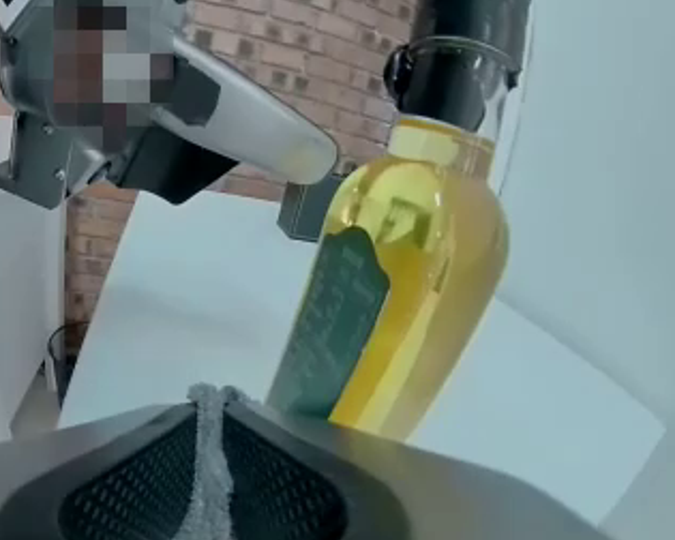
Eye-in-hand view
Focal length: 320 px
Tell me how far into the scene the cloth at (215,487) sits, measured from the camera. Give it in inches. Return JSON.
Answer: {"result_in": 3.7}
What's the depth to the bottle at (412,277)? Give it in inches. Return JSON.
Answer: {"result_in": 3.4}
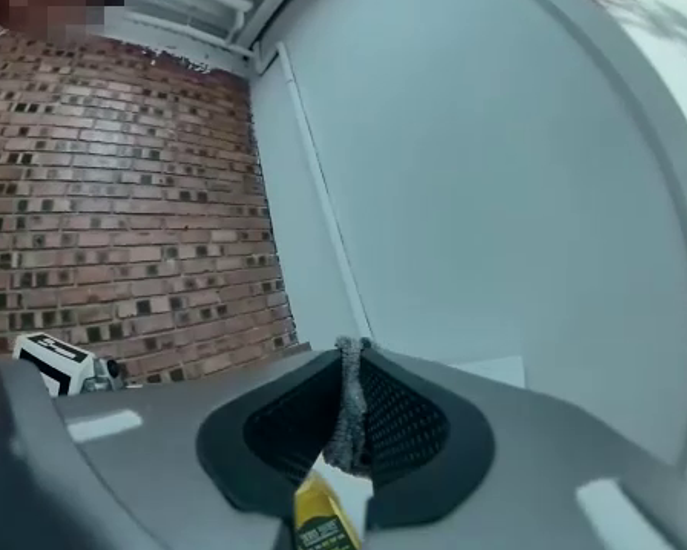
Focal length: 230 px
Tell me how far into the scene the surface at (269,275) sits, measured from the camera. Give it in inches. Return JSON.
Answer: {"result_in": 38.5}
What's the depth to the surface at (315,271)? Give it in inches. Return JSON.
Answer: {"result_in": 33.9}
